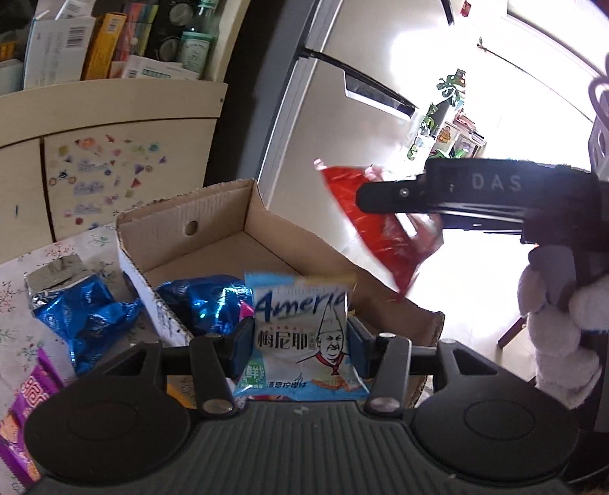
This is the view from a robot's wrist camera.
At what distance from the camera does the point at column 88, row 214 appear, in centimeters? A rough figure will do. 30
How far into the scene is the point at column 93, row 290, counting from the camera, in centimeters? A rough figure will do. 20
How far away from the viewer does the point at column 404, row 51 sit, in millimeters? 468
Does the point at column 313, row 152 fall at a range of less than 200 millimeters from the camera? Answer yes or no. No.
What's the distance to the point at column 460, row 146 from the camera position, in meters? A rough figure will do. 3.28
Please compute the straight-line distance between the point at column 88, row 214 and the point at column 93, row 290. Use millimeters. 166
